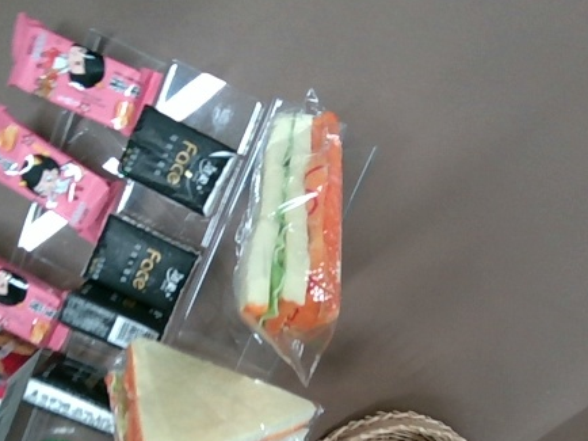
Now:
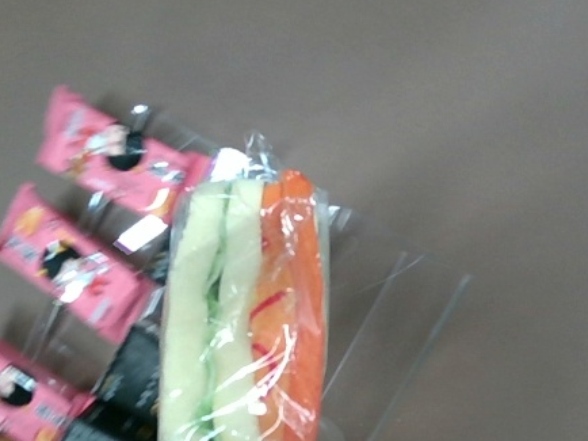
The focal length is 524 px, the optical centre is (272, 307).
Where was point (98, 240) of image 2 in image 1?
[67, 158]
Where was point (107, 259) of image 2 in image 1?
[80, 168]
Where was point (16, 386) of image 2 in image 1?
[11, 285]
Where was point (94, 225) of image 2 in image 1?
[64, 139]
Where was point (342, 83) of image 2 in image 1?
[271, 3]
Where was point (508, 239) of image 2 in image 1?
[421, 135]
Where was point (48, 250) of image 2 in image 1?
[27, 163]
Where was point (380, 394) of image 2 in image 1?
hidden
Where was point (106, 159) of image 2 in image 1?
[70, 78]
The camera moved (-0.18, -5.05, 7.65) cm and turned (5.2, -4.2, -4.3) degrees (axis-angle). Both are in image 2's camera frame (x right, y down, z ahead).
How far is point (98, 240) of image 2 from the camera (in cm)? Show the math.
Match in image 1: (67, 158)
Lens distortion: small
Corrected for the turn = (67, 158) rotated by (-5.2, 4.2, 4.3) degrees = (123, 198)
Shift in y = 198 − 240 = -42 px
Pixels from centre = 198 − 307 = -109 px
Depth = (focal length × move down − pixels from centre × move ahead) / shift = (524 × (-5.05) − (-109) × 7.65) / (-42) = (-2646.2 − (-833.85)) / (-42) = -1812.35 / (-42) = 43.2 cm
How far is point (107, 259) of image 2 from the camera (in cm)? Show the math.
Match in image 1: (80, 168)
Lens distortion: small
Corrected for the turn = (80, 168) rotated by (-5.2, 4.2, 4.3) degrees = (135, 208)
Shift in y = 208 − 259 = -51 px
Pixels from centre = 208 − 307 = -99 px
Depth = (focal length × move down − pixels from centre × move ahead) / shift = (524 × (-5.05) − (-99) × 7.65) / (-51) = (-2646.2 − (-757.35)) / (-51) = -1888.85 / (-51) = 37.0 cm
